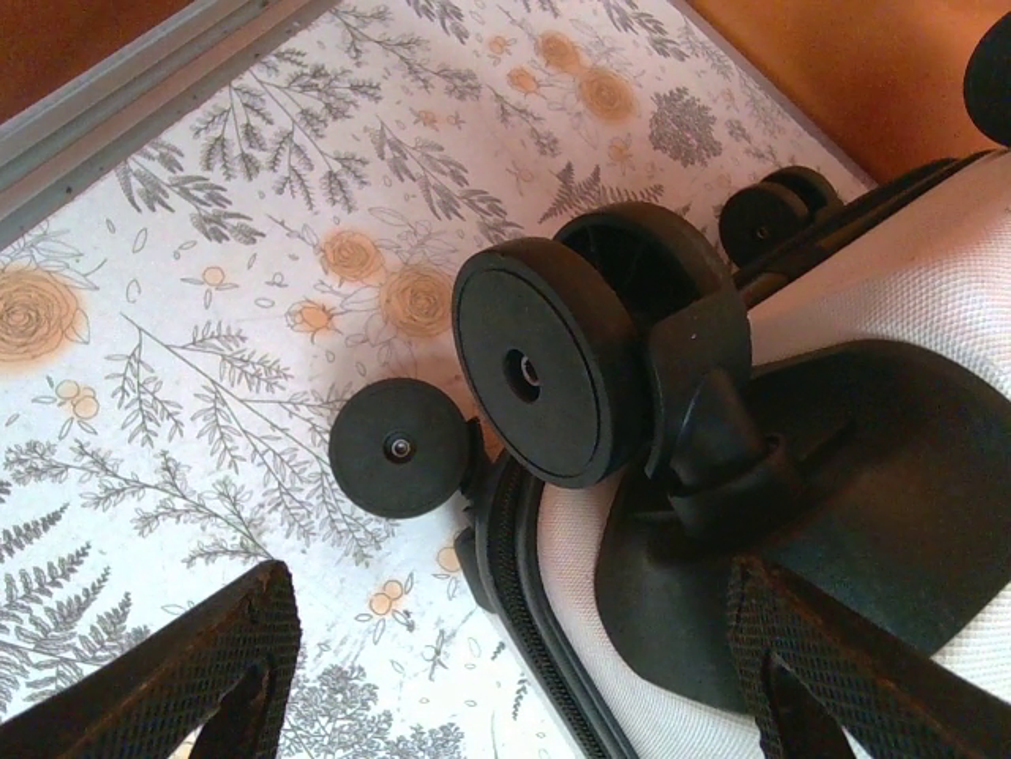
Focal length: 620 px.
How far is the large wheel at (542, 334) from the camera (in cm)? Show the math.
Actual size ≈ 5.7 cm
Endpoints: (502, 243), (604, 477)
Apparent size = √((604 − 502)² + (477 − 243)²) = 255 px
Distance from the camera = focal length × actual size ÷ apparent size = 620 × 5.7 ÷ 255 = 13.9 cm
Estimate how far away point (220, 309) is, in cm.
28.4
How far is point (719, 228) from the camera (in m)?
0.377
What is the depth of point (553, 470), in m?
0.153
